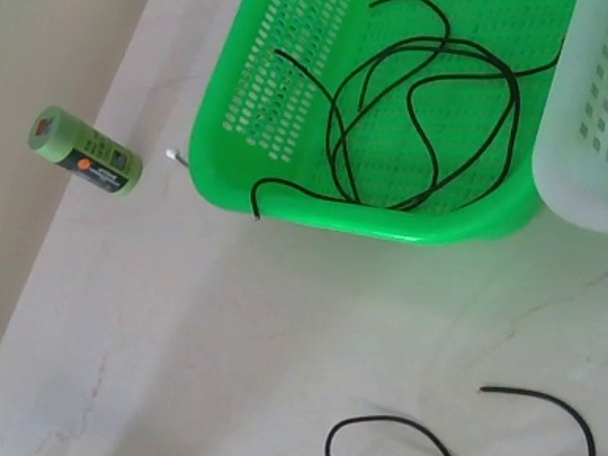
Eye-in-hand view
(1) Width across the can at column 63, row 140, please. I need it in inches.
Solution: I'd estimate 1.8 in.
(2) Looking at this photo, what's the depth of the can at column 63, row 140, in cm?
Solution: That's 58.6 cm.
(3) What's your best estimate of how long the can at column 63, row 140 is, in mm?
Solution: Probably 113 mm.
